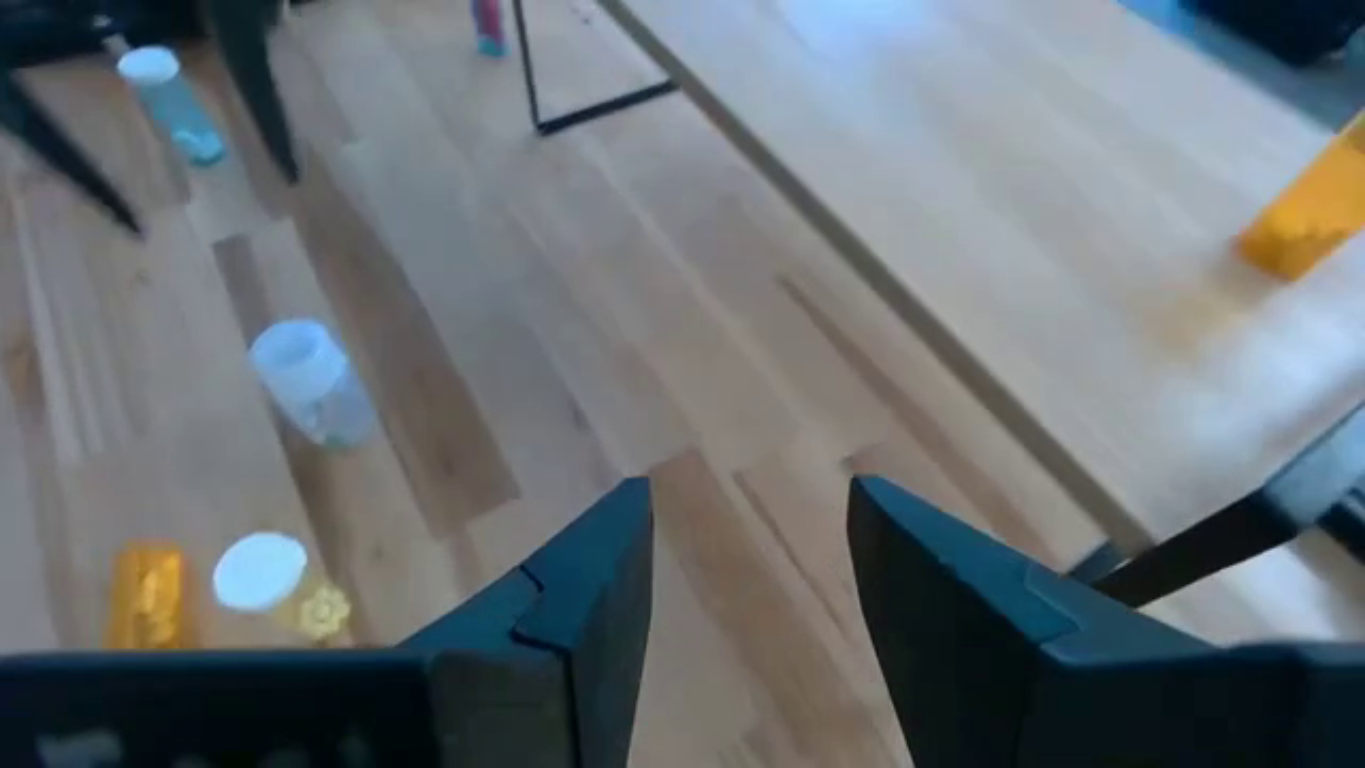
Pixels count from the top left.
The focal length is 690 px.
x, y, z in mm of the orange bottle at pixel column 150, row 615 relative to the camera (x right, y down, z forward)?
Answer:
-218, 91, 272
